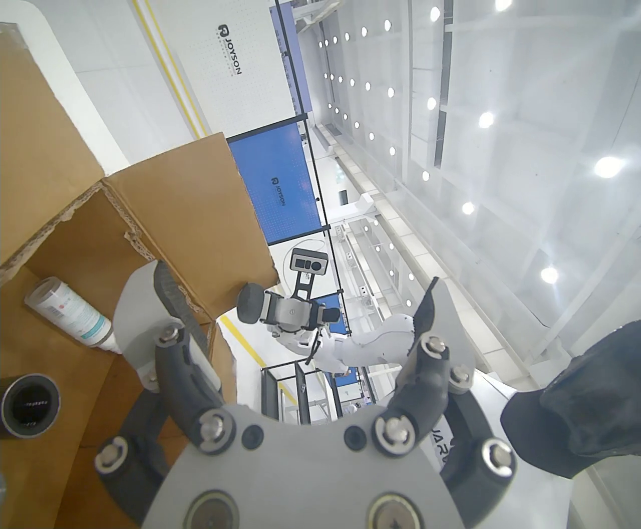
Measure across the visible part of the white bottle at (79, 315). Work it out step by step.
Physical size ≈ 4.1 cm
Opposite edges: (66, 333), (88, 303)
Size in the image = √((88 - 66)² + (333 - 303)²) = 37 px
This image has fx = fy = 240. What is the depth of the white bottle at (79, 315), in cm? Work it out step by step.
Depth = focal length × physical size / size in the image = 240 × 4.1 / 37 = 26.6 cm
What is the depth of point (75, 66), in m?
1.018
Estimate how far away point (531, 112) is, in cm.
302.5
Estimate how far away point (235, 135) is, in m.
2.533
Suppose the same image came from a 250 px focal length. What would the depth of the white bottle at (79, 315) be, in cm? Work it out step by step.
Depth = focal length × physical size / size in the image = 250 × 4.1 / 37 = 27.7 cm
